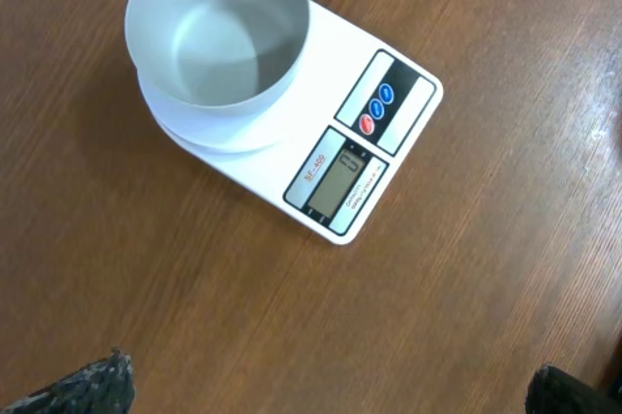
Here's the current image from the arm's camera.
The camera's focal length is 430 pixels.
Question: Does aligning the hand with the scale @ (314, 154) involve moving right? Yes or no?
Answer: no

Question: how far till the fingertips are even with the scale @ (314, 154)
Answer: approximately 0.246 m

